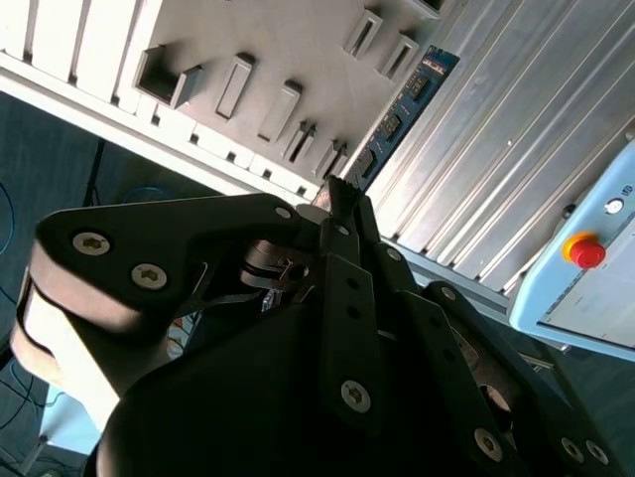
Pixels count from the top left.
Question: How far is point (571,190) from me, looking through this camera?
Options: 40.9cm | 25.7cm
Answer: 40.9cm

Question: Can you see whether point (387,24) or point (46,212) is farther from the camera?
Options: point (387,24) | point (46,212)
Answer: point (46,212)

Question: Determine whether point (83,84) or point (448,315) is closer to the camera.
Options: point (448,315) | point (83,84)
Answer: point (448,315)

Question: In terms of distance from the camera, does point (204,65) exceed point (288,354)?
Options: No | Yes
Answer: Yes

Question: How far is point (46,212) located from point (204,65)?
Options: 344.6cm | 215.2cm | 134.5cm | 551.6cm
Answer: 134.5cm

